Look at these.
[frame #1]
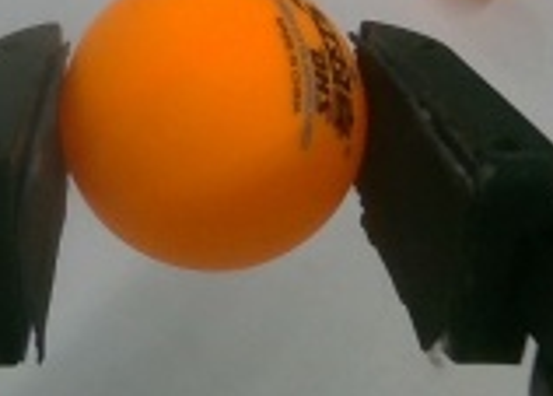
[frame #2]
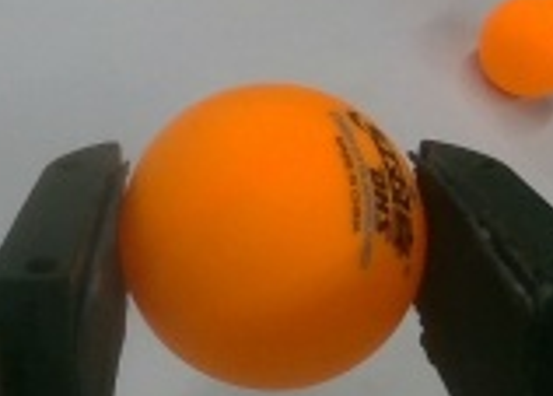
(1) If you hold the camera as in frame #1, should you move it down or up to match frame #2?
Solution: up
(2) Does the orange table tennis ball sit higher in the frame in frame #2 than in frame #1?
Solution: no
